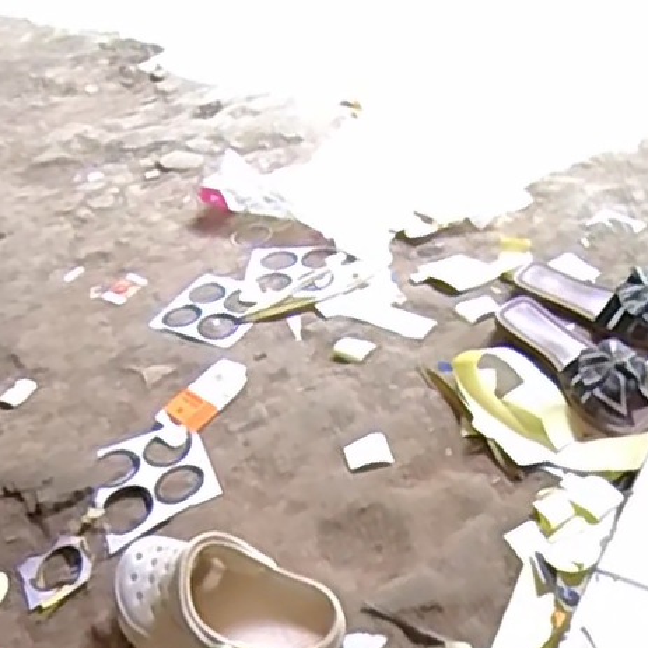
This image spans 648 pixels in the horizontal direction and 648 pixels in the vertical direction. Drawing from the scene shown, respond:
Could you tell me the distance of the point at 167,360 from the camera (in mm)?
1193

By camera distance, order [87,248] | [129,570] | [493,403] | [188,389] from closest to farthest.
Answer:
[129,570] → [493,403] → [188,389] → [87,248]

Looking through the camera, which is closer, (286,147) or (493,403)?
(493,403)

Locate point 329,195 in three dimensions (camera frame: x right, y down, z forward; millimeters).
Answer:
(10, -226, 1552)

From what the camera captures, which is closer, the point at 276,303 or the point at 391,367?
the point at 391,367

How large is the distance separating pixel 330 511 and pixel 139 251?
638mm

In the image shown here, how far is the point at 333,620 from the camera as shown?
2.632 feet

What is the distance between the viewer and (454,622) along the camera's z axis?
816 millimetres

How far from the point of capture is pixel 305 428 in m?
1.037

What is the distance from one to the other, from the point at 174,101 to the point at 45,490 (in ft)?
3.361

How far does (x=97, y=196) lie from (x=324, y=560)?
2.858ft

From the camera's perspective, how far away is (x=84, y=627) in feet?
3.100

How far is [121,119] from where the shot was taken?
185.7cm

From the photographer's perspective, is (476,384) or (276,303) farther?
(276,303)

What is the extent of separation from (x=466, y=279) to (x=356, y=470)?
15.00 inches

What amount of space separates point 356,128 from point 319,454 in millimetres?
809

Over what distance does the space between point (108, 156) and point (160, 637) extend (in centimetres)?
112.2

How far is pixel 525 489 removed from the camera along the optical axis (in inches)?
36.57

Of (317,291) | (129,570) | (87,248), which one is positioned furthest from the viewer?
(87,248)

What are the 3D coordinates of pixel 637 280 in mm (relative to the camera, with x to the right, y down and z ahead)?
(386, -53, 1076)

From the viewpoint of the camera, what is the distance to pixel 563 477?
939 millimetres

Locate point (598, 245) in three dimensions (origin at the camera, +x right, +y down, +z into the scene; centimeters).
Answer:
(38.8, -11.1, 123.6)

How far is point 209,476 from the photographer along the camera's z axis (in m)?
1.034
